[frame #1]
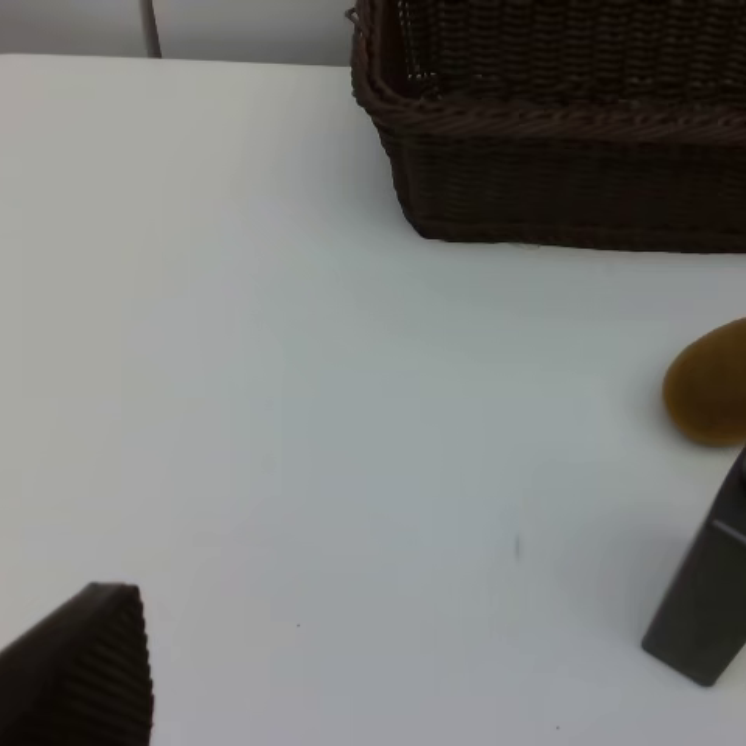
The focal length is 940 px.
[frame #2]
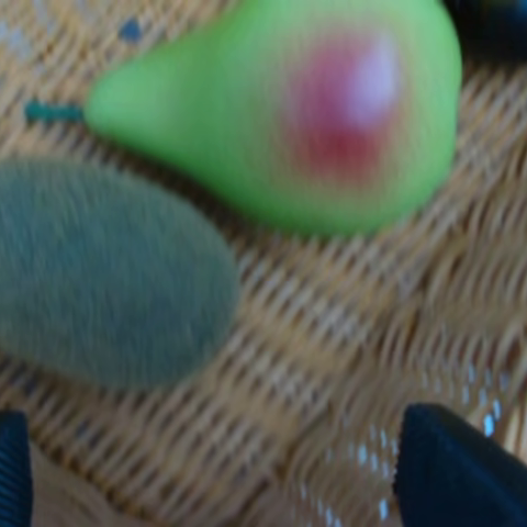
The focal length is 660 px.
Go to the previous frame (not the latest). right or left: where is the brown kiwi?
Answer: right
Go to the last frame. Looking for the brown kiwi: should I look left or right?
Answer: left
